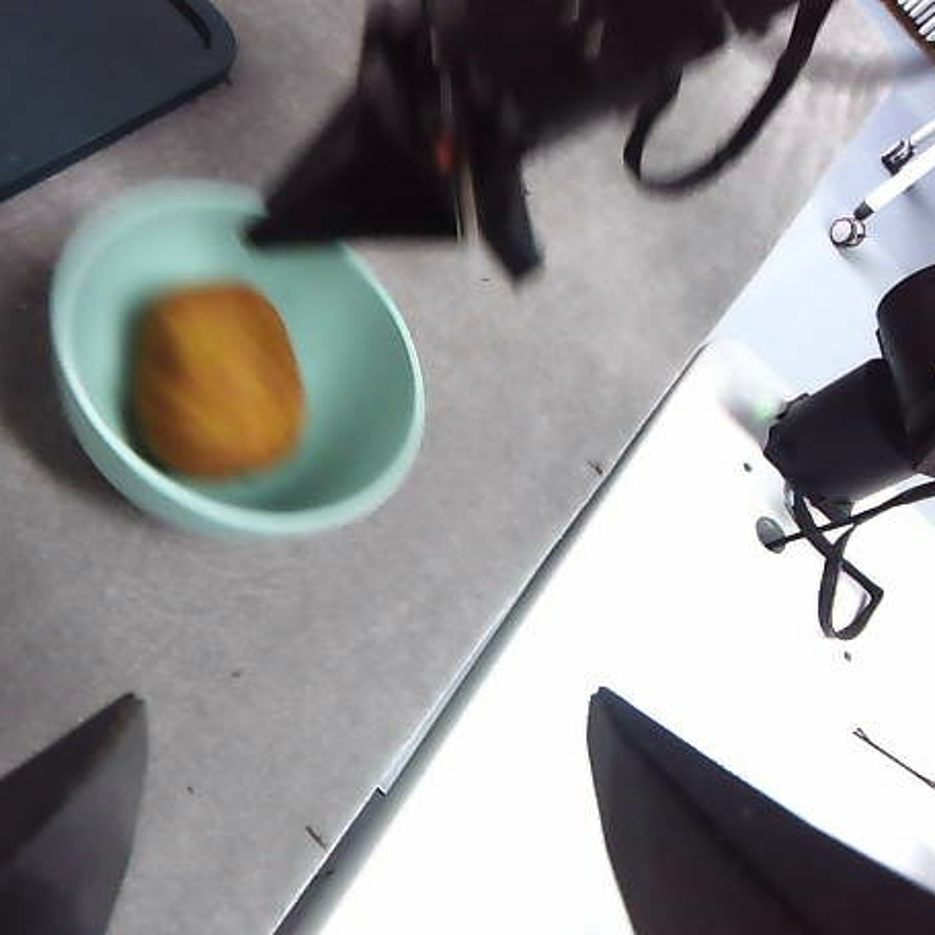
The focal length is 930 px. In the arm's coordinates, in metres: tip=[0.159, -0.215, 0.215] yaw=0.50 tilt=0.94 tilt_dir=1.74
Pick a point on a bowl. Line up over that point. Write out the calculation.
Bowl: pixel (366, 439)
Spot straight below the gripper: (114, 888)
Gap right in the image ~ 0.063 m
Gap up in the image ~ 0.148 m
Image right, in the arm's axes = (cos(yaw), sin(yaw)) = (cos(0.50), sin(0.50)) = (0.878, 0.479)
Image up, in the arm's axes = (-sin(yaw), cos(yaw)) = (-0.479, 0.878)
Move = gap right * image right + gap up * image up = 0.063 * (0.878, 0.479) + 0.148 * (-0.479, 0.878) = (-0.016, 0.160) m
New position = tip + move = (0.159, -0.215) + (-0.016, 0.160) = (0.143, -0.055) m
Distance to move = sqrt((-0.016)**2 + 0.160**2) = 0.161 m
Lined up already (within 0.02 m)? 0.161 >= 0.02, so no
